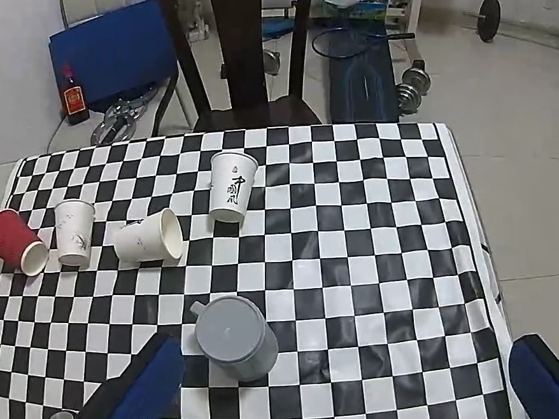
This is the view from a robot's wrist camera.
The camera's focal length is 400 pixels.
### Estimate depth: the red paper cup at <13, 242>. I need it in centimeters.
about 37.6 cm

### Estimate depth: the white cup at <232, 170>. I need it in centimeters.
about 43.6 cm

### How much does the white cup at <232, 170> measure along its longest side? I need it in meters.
about 0.080 m

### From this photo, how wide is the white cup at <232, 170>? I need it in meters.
about 0.047 m

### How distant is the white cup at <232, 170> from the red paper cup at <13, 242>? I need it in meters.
about 0.291 m

